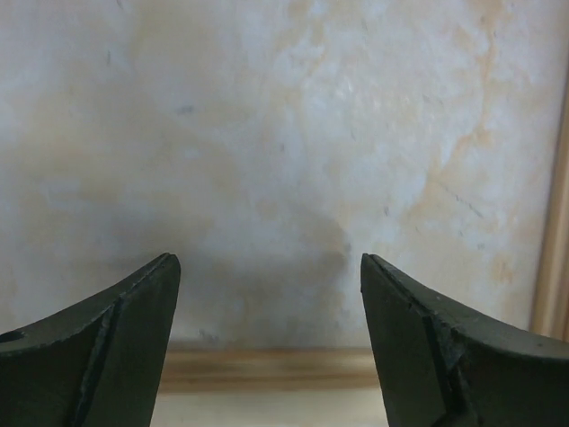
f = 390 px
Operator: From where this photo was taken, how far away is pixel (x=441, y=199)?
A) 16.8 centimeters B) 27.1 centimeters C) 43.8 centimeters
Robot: A)
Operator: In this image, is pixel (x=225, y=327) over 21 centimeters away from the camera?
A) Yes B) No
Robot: B)
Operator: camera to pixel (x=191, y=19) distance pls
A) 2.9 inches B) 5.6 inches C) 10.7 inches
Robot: B)
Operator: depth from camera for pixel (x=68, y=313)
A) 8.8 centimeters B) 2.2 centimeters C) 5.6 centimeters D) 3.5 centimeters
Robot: A)
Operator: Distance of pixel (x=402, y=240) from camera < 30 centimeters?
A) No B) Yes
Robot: B)
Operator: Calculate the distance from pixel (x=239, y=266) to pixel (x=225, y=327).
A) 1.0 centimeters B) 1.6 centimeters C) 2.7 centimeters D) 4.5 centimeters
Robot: C)
